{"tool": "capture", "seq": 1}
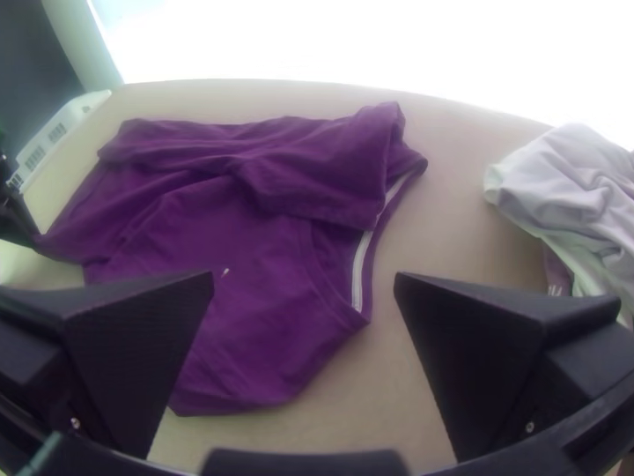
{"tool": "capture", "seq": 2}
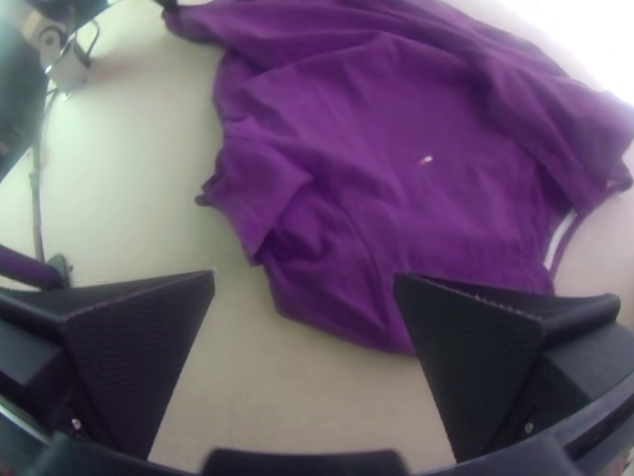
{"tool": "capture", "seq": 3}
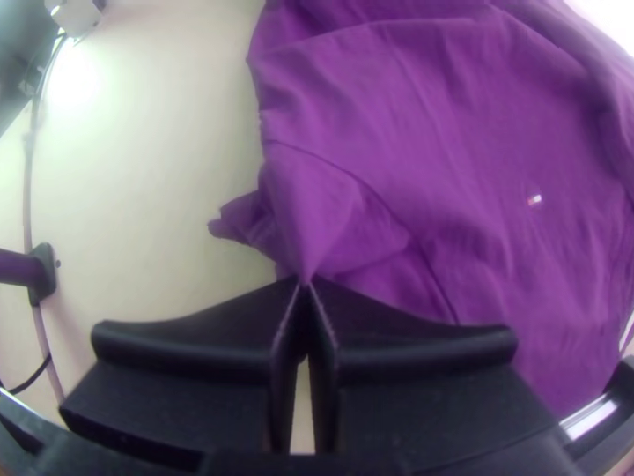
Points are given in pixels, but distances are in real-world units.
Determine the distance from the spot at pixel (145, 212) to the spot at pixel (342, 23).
~18 centimetres
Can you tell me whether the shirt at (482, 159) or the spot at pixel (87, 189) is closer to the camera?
the shirt at (482, 159)
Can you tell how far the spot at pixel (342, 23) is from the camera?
~16 centimetres
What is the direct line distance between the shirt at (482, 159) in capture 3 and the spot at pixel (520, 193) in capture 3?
~3 centimetres
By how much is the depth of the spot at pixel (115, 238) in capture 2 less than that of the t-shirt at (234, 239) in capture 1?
9 centimetres
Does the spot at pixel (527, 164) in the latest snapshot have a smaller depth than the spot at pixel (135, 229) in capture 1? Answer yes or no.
yes
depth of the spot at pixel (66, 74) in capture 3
~22 centimetres
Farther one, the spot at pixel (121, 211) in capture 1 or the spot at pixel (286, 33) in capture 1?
the spot at pixel (286, 33) in capture 1
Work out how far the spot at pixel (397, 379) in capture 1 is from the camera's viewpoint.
~23 centimetres
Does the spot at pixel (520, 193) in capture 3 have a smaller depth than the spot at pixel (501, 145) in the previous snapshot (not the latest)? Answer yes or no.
yes
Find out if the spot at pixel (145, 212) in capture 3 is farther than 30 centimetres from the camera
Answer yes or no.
no
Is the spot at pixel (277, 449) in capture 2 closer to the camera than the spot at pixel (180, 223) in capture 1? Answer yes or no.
yes
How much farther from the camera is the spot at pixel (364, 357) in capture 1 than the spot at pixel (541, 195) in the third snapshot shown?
11 centimetres
